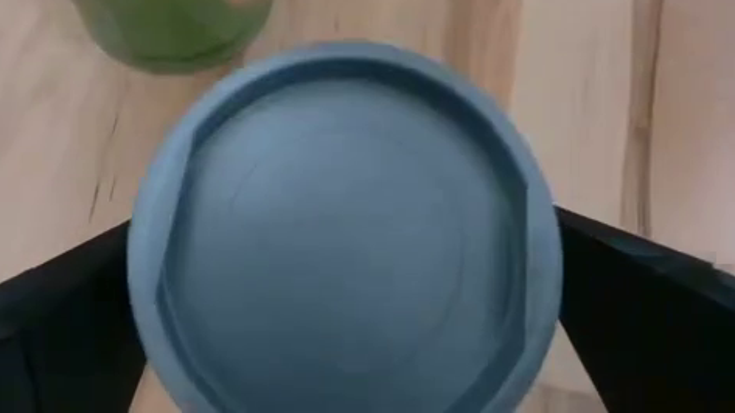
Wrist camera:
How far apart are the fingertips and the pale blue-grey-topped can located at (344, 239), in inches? Around 1.1 in to the pale blue-grey-topped can located at (344, 239).
